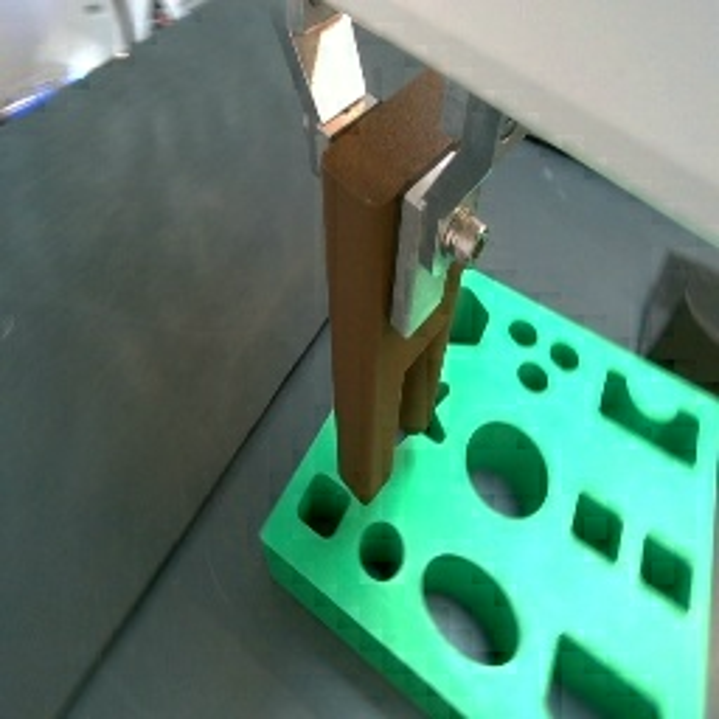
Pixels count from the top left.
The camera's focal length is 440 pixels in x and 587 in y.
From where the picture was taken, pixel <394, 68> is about four hundred ninety-three millimetres away.
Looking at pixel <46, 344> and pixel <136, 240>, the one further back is pixel <136, 240>.
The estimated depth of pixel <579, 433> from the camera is two hundred ninety-four millimetres.
